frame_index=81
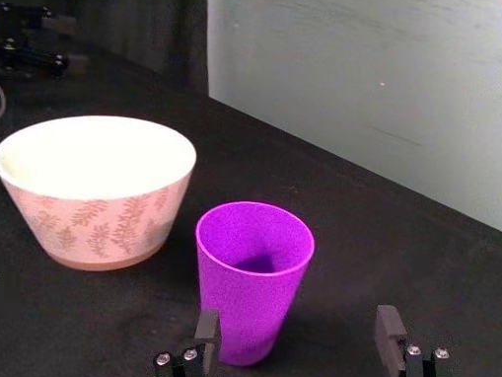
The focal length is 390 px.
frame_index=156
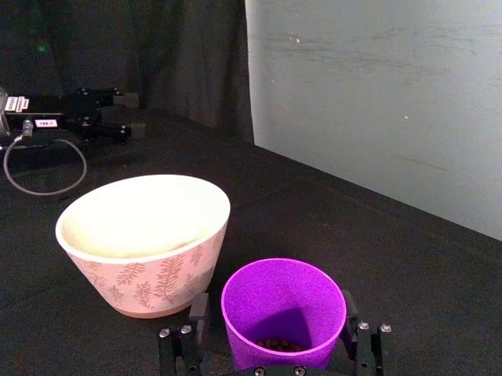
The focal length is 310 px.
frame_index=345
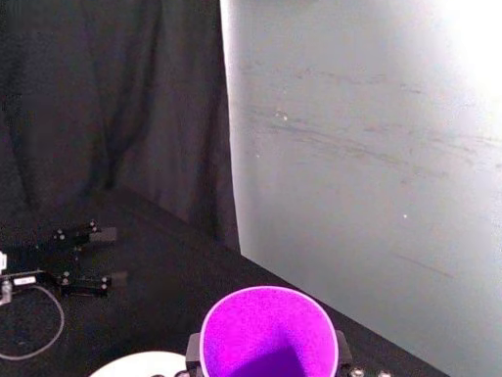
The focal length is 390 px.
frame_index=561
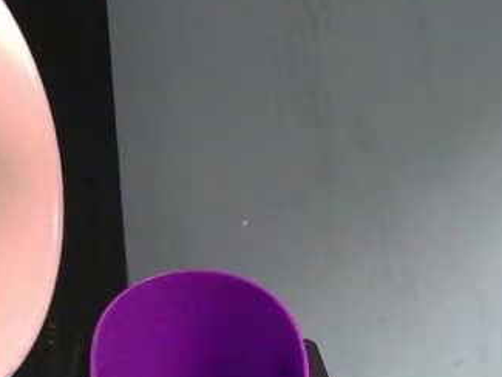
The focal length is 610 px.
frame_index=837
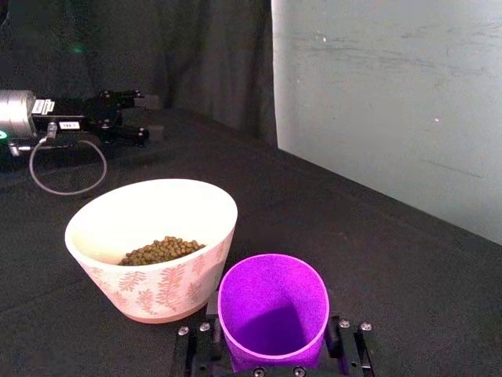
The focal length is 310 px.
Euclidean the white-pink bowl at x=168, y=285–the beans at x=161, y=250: 3.7 in.
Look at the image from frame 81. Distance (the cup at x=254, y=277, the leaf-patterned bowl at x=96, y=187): 8.3 in.
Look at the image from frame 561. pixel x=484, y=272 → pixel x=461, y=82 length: 8.4 in.
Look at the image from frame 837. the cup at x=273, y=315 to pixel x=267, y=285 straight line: 0.7 in.
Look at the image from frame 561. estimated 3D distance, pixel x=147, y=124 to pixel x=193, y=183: 4.1 in.
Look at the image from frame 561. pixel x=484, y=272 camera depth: 27.5 in.
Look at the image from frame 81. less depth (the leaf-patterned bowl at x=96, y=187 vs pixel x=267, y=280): Pixel x=267, y=280.
